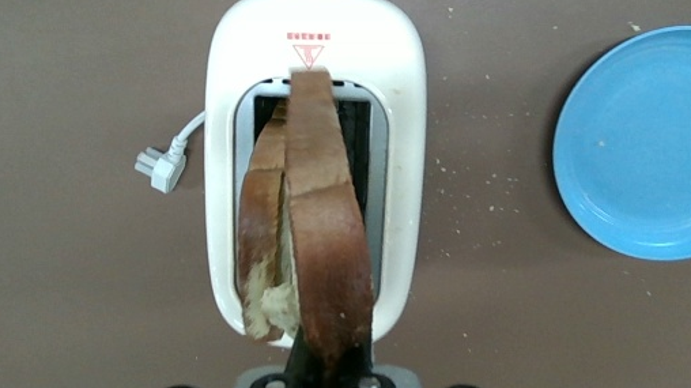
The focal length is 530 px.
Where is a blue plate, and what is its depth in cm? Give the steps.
Position in the image: (676, 144)
Edge pixels: (676, 26), (676, 259)
Span in the image = 259 − 26 = 233 px
Physical span ≈ 19.7 cm
Distance = focal length × physical span ÷ span in the image = 530 × 19.7 ÷ 233 = 44.8 cm
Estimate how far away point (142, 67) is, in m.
0.454
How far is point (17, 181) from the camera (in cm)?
47.9
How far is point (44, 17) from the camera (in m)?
0.448
